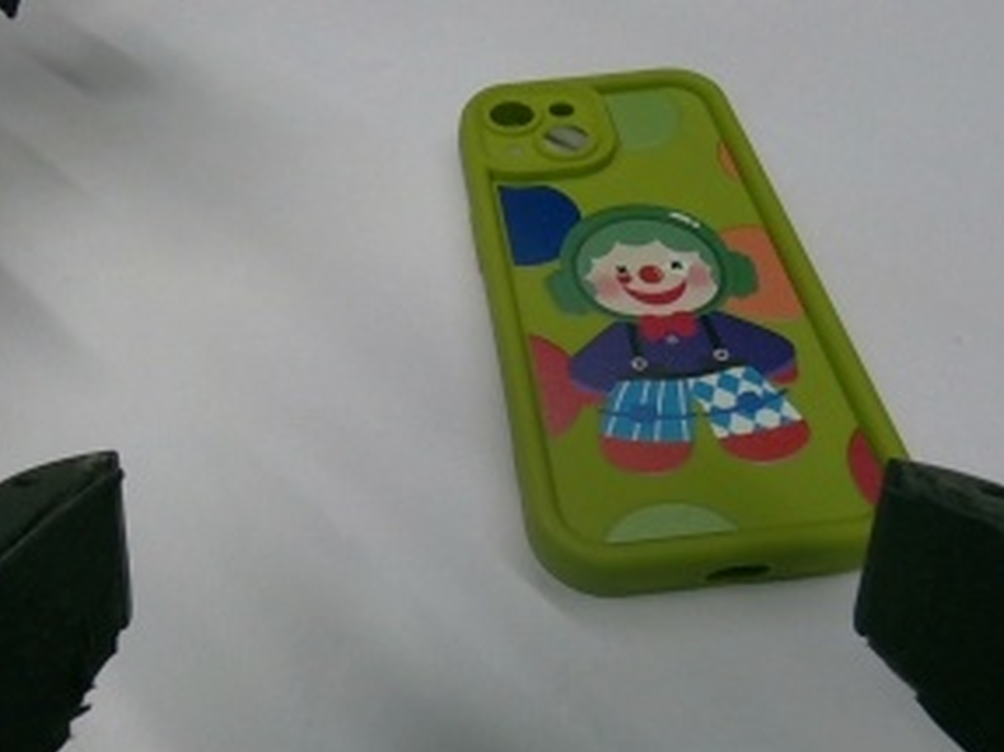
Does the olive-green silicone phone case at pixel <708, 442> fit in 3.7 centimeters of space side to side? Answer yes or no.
No
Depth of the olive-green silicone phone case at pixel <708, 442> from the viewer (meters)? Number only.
0.153
